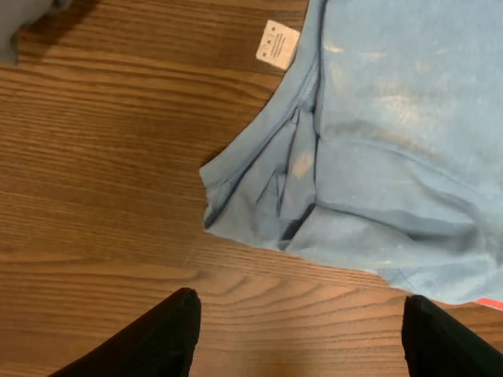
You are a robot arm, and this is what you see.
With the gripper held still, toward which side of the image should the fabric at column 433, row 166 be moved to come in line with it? Left
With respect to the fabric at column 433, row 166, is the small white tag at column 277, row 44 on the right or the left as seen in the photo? Left
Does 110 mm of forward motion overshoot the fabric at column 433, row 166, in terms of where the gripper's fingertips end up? No
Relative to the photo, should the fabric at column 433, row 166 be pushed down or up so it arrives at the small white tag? Up
